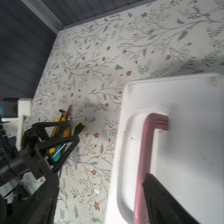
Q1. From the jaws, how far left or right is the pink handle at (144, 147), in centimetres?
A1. Right: 4.9cm

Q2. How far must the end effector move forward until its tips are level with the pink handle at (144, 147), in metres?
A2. 0.046m

